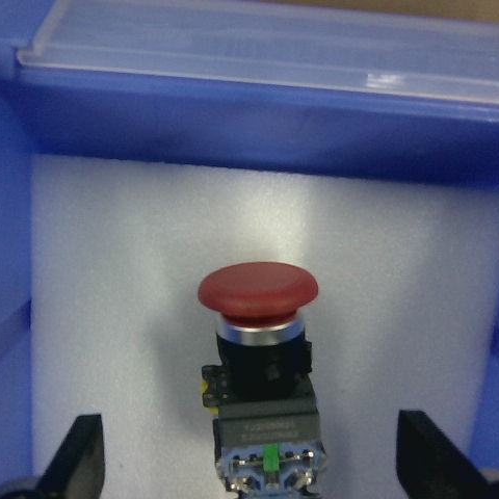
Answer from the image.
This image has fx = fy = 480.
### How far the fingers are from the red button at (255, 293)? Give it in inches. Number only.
1.8

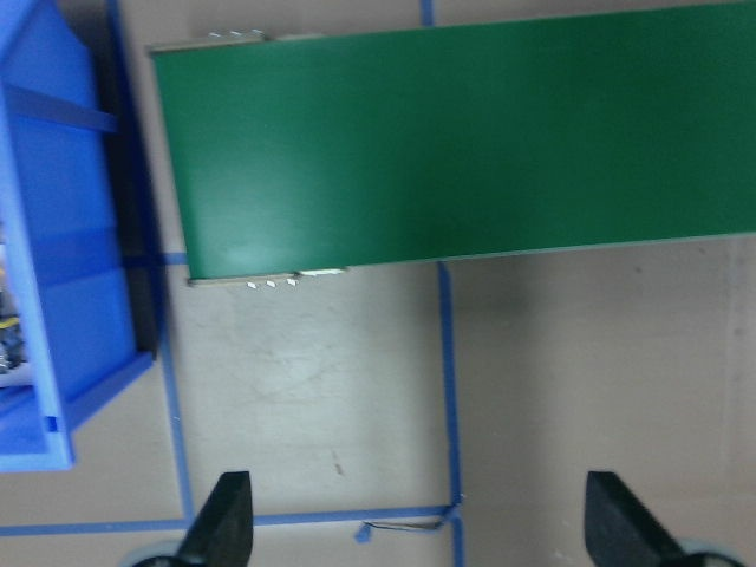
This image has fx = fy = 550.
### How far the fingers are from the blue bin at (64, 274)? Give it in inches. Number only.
12.0

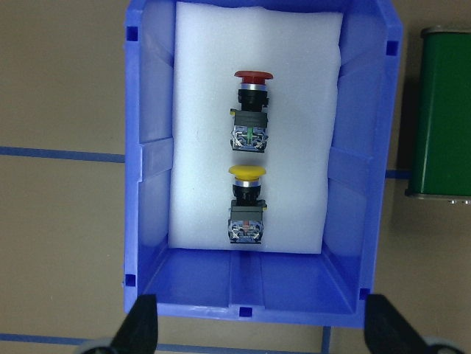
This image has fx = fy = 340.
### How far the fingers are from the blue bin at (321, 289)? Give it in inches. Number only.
7.1

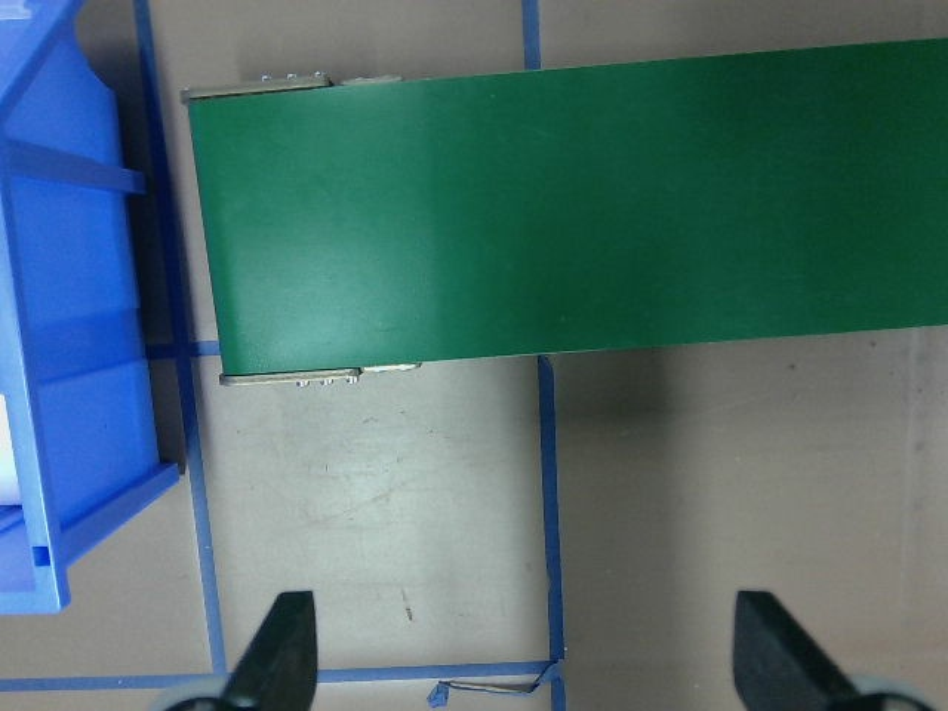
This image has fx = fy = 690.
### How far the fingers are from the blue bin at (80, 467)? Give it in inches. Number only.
12.3

